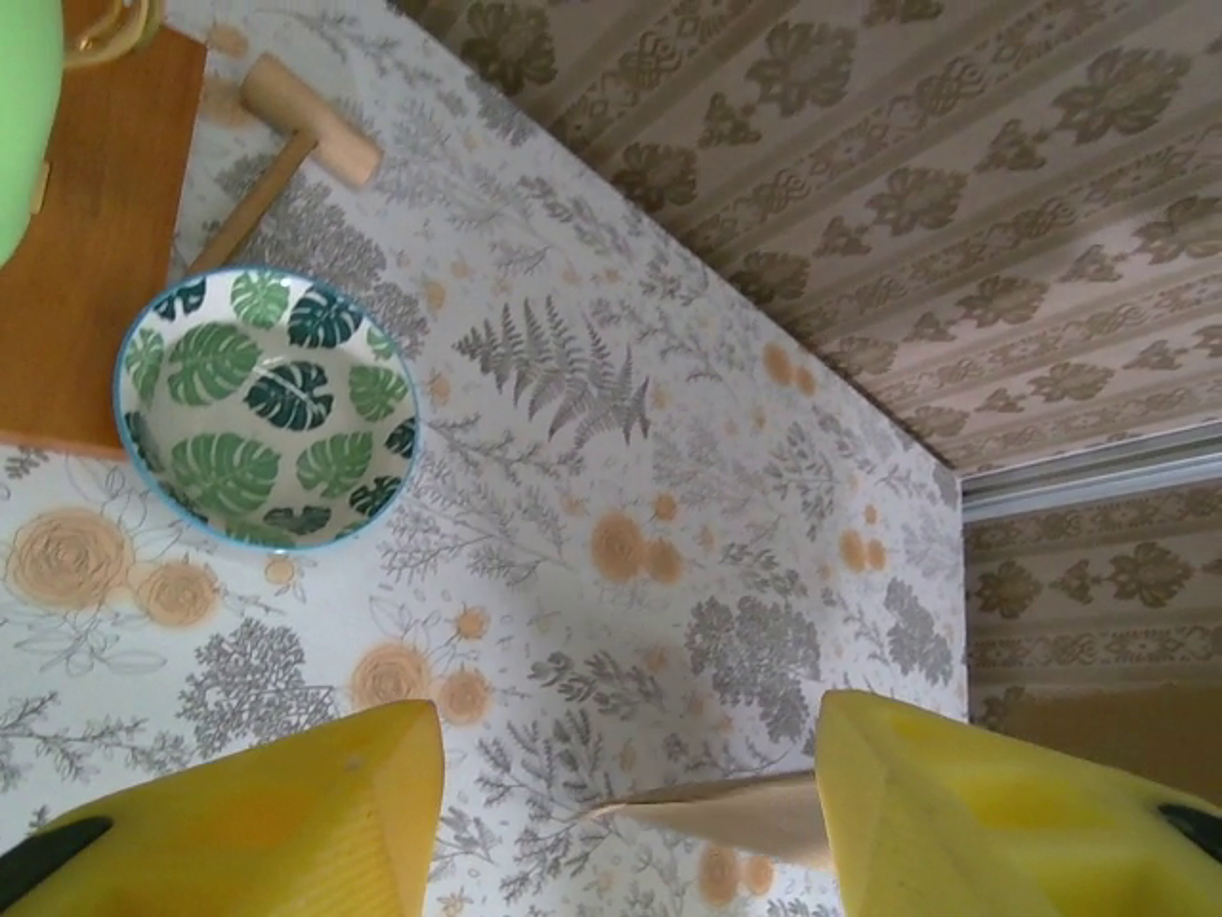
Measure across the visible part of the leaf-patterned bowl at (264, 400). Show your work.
Physical size ≈ 12.0 cm
Edges: (158, 298), (375, 516)
Size in pixels = √((375 − 158)² + (516 − 298)²) = 308 px
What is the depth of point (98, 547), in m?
0.30
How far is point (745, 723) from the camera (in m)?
0.53
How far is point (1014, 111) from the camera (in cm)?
47.9
